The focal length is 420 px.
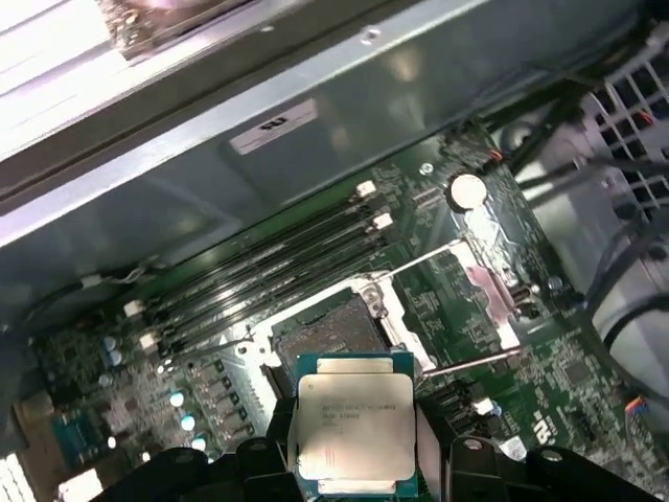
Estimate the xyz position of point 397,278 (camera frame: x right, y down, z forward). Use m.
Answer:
(0.038, 0.013, 0.243)

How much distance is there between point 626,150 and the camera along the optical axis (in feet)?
0.777

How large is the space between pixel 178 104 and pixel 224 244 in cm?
15.3

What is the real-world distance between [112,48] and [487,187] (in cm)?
26.5

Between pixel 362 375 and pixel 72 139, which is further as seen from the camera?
pixel 362 375

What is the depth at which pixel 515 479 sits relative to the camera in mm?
105

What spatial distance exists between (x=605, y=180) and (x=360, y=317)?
175mm

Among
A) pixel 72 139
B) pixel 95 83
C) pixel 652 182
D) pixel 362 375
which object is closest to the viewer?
pixel 72 139

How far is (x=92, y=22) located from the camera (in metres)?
0.282

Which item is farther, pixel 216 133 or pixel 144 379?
pixel 144 379

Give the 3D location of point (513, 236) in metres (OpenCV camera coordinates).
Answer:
(0.107, -0.011, 0.243)

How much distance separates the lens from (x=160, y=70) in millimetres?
278

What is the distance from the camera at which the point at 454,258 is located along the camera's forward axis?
0.243m

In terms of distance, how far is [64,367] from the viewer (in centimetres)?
24.6

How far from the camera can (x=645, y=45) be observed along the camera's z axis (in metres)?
0.201

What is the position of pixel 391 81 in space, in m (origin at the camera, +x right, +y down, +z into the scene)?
(0.021, -0.061, 0.146)

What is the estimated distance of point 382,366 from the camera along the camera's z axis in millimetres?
156

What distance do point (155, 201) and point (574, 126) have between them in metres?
0.253

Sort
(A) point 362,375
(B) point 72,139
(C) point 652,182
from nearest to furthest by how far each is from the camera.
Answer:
1. (B) point 72,139
2. (A) point 362,375
3. (C) point 652,182

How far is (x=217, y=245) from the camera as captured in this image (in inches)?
9.76

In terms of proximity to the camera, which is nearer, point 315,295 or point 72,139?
point 72,139

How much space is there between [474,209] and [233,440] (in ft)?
0.637

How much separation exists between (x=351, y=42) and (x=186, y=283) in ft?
0.606
